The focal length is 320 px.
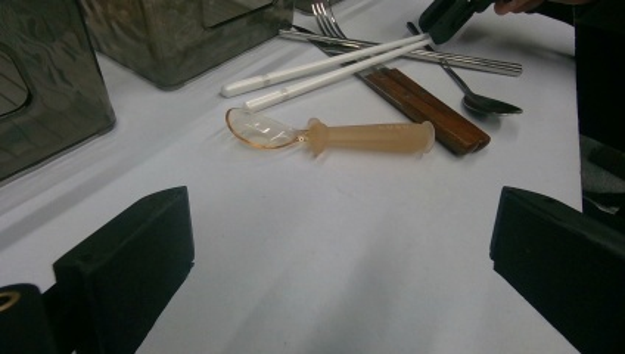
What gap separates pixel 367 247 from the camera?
0.517 ft

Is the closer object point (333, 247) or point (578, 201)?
point (333, 247)

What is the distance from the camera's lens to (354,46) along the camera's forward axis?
0.289 metres

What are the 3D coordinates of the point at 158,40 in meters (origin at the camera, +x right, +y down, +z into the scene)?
(-0.091, -0.081, 0.189)

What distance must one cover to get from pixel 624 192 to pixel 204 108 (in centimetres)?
146.7

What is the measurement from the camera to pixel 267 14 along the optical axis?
0.839 ft

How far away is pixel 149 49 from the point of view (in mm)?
194

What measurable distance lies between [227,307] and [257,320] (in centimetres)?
1.3

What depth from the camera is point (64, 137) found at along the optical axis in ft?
0.530

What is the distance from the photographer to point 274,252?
147 mm

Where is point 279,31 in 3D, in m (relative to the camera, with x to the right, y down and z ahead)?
(-0.028, -0.128, 0.283)

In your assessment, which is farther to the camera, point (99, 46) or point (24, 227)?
point (99, 46)

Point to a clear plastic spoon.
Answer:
[332,134]

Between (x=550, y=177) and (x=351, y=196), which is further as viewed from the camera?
(x=550, y=177)

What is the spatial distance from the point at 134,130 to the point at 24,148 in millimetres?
50

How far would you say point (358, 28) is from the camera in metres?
0.328

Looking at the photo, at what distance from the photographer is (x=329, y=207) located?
170 mm

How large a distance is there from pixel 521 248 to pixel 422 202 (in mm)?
104
